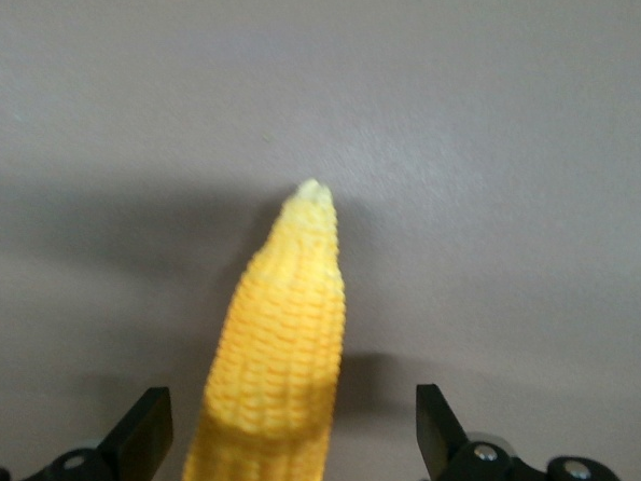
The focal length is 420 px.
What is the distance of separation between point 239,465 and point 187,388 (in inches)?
1.84

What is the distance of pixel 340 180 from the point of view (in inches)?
6.30

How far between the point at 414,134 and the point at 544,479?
11.7 cm

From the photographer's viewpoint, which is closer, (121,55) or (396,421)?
(121,55)

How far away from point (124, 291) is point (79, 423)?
5.7 centimetres

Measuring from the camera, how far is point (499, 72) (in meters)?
0.159

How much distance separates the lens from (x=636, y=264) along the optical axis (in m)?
0.169

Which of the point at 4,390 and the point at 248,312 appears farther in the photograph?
the point at 4,390

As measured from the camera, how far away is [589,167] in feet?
0.539

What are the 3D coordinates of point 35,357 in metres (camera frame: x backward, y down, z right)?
(-0.161, 0.046, -0.111)

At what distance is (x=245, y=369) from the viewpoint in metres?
0.133

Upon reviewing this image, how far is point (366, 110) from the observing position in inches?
6.21

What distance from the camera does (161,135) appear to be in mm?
155

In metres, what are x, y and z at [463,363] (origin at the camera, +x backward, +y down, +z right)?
(-0.170, 0.051, 0.059)

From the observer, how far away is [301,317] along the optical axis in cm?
13.4

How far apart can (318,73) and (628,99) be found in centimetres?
12.3

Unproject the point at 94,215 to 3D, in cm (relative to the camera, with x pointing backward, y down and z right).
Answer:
(-15.7, -1.0, -8.5)

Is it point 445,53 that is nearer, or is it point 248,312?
point 248,312

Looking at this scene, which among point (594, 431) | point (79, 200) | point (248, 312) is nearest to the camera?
point (248, 312)

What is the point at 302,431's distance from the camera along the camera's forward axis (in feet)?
0.436

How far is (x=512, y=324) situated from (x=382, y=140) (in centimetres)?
9.1

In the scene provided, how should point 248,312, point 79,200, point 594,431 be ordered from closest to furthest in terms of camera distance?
point 248,312 → point 79,200 → point 594,431
